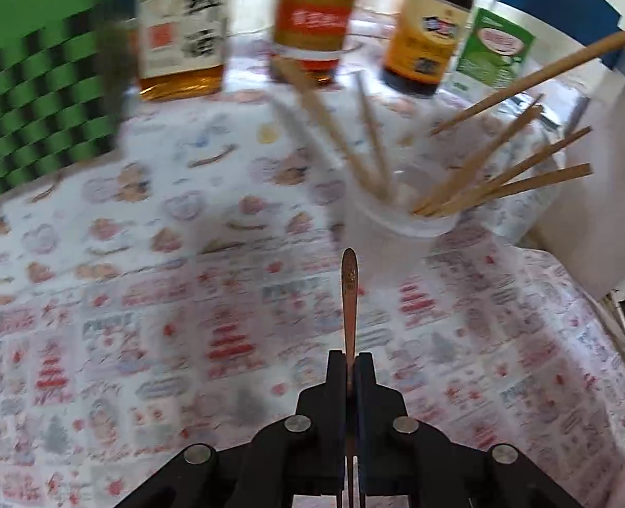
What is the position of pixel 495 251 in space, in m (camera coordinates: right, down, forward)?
(0.222, -0.007, 0.347)

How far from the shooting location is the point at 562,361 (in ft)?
0.866

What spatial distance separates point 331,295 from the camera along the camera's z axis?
289mm

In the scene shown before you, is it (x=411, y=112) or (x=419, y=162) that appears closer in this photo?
(x=411, y=112)

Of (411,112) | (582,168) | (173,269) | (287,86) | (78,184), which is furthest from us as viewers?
(173,269)

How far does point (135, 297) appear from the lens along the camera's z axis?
0.856ft

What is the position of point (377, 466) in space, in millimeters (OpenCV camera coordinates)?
(14, 50, 63)

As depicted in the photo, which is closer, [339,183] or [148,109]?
[148,109]

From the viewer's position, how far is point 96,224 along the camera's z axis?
218 millimetres

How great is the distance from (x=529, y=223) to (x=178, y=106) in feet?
1.661

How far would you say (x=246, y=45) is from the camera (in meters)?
0.228

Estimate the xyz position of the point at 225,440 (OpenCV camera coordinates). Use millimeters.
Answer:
(-66, 131, 197)

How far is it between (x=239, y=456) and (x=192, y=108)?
20.8 cm

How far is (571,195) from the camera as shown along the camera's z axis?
0.352 metres

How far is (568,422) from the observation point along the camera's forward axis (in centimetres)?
21.7

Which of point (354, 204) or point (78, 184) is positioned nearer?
point (78, 184)

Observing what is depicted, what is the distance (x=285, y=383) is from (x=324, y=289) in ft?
0.311

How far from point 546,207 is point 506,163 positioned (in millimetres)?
125

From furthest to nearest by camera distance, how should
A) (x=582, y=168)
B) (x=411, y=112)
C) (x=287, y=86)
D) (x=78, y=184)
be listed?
(x=411, y=112), (x=287, y=86), (x=78, y=184), (x=582, y=168)

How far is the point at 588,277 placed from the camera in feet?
1.134

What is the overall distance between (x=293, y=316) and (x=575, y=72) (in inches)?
14.66

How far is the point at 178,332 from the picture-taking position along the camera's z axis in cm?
24.7

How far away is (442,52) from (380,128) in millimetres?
91
